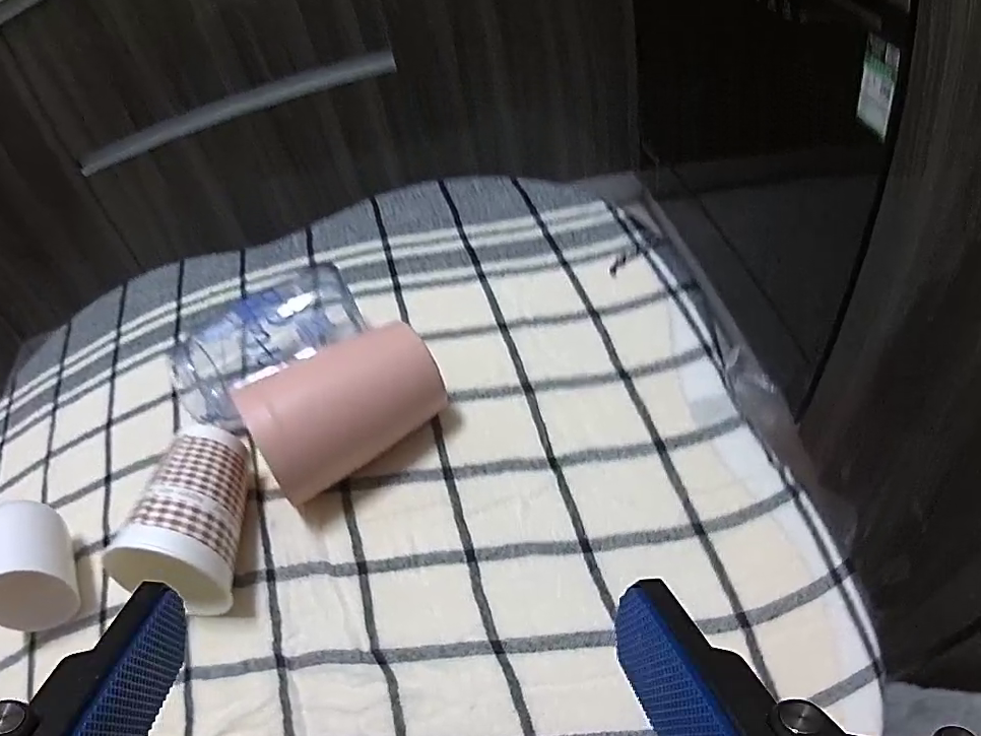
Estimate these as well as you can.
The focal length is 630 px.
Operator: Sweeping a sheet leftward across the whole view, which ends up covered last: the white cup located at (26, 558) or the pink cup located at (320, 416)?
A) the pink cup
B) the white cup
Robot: B) the white cup
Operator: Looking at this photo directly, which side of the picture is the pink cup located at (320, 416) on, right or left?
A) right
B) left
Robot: B) left
